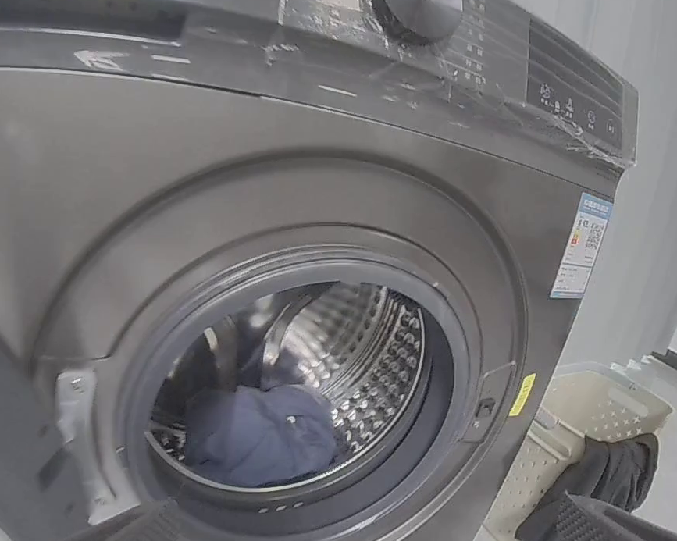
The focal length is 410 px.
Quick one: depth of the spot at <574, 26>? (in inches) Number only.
37
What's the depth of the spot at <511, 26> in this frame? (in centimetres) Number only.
27
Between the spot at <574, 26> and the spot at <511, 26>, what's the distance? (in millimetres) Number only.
1006
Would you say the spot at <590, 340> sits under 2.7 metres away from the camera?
yes
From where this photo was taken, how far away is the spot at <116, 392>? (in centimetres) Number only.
25
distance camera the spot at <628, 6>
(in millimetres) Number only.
1000
